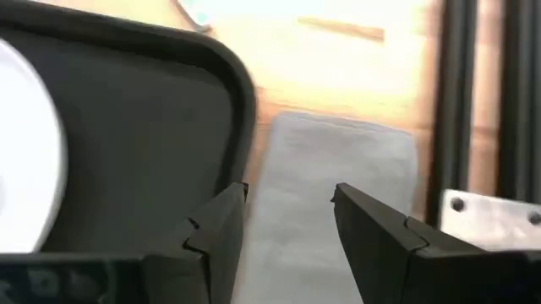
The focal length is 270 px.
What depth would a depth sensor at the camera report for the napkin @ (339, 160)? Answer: 23.2 cm
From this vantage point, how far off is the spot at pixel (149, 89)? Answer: 24.4 cm
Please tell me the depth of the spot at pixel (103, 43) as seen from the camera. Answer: 24.9 cm
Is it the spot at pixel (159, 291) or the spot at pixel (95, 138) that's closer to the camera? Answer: The spot at pixel (159, 291)
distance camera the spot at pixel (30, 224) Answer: 22.1 cm
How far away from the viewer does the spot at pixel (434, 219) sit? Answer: 21.2 cm
